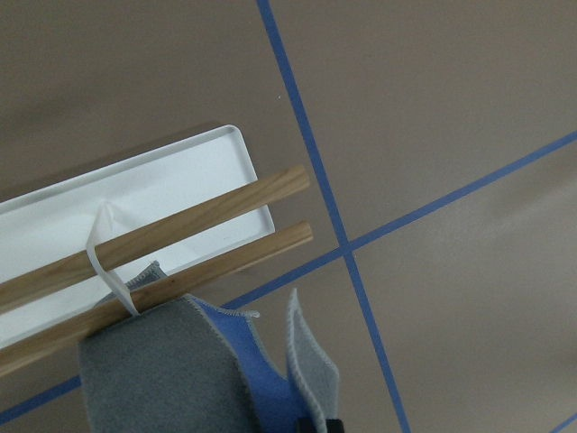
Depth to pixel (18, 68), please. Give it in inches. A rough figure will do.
12
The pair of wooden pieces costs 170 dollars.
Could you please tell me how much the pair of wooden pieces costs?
170 dollars
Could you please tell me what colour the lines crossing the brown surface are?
The lines crossing the brown surface are blue.
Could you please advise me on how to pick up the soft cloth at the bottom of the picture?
Pinch a loose fold of the fabric gently and lift it slowly so it doesn't snag on the wood beside it.
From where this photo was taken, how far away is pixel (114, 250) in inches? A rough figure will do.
8
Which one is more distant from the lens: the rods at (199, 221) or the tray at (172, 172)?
tray
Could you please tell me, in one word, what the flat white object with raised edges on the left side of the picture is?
Tray
